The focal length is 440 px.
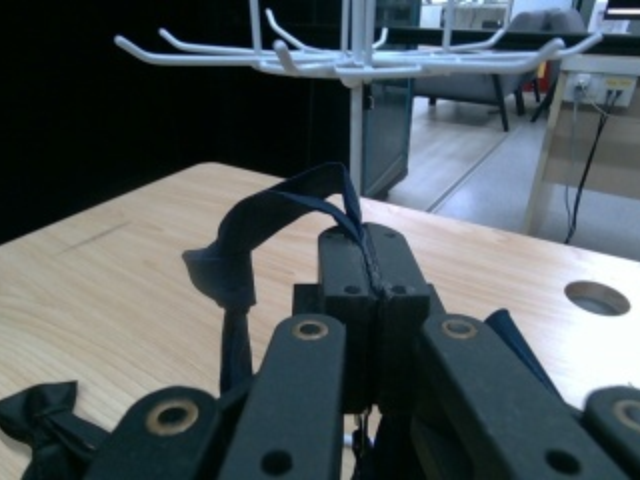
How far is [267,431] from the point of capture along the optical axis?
51 mm

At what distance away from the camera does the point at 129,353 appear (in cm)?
32.5

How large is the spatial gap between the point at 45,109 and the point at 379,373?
48.26 inches

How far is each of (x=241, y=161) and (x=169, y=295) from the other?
4.044ft

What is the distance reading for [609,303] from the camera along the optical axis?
0.36m

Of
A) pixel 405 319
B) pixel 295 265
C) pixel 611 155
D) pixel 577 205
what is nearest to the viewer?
pixel 405 319

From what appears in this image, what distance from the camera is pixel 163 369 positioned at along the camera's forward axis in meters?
0.31

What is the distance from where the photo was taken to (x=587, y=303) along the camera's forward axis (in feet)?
1.20

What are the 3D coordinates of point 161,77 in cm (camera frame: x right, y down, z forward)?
(-47.8, -49.2, 130.7)

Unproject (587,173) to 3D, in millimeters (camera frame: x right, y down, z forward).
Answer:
(815, -205, 1313)

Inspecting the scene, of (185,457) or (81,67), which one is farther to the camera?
(81,67)

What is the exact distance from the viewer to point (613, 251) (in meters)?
1.67

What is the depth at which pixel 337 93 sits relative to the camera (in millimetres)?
1415

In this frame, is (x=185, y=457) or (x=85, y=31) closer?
(x=185, y=457)

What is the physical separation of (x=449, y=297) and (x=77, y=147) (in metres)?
1.11

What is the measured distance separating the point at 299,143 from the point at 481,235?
1.06 metres

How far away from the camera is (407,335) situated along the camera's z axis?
0.256ft
